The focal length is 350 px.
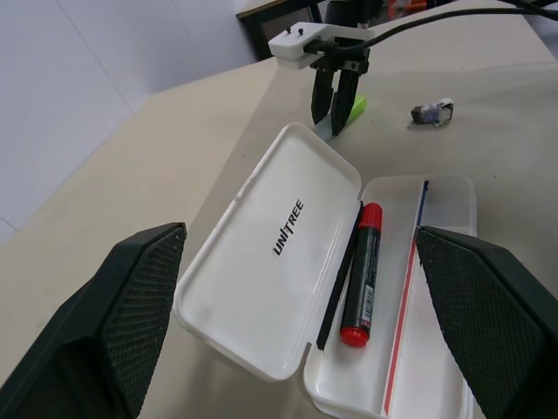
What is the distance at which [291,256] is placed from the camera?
220 mm

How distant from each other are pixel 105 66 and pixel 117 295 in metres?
0.817

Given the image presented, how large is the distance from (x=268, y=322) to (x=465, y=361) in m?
0.130

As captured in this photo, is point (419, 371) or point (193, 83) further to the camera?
point (193, 83)

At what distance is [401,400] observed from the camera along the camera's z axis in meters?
0.170

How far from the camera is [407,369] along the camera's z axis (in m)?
0.180

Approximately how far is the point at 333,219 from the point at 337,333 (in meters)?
0.083

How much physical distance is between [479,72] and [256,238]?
0.352 metres

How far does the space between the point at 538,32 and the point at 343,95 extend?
27.9 cm

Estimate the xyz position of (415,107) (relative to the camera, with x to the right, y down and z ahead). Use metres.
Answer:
(0.141, -0.106, 0.351)

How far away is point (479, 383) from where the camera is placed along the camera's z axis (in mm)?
71

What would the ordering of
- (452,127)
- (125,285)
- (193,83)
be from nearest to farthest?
(125,285), (452,127), (193,83)

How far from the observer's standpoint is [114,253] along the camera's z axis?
7.3 centimetres

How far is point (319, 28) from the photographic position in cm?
30.4

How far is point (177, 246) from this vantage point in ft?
0.316

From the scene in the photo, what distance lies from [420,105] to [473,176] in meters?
0.146

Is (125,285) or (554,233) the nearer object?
(125,285)

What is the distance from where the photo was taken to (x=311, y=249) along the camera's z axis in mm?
233

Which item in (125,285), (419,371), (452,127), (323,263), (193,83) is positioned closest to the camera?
(125,285)

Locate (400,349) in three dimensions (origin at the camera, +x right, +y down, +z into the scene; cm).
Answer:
(6.8, 7.8, 18.9)

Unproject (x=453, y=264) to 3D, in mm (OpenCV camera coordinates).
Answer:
(43, 13, 82)

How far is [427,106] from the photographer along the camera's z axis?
0.341 metres

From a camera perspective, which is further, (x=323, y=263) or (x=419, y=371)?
(x=323, y=263)
